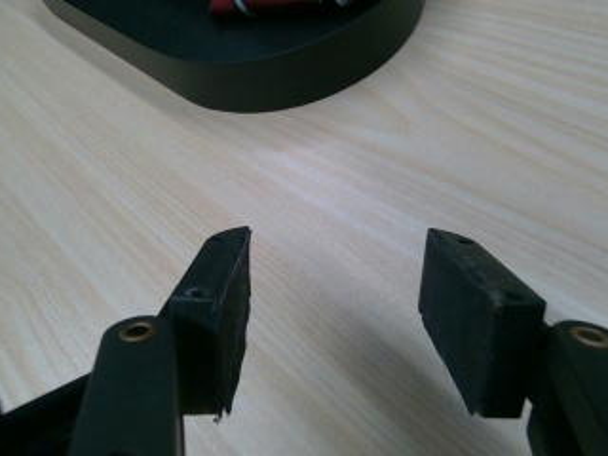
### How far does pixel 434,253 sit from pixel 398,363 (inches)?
Pixel 398,363 and pixel 434,253 sit about 2.0 inches from each other.

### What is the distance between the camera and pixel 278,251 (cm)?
Looking through the camera, pixel 278,251 is about 15.5 centimetres away.

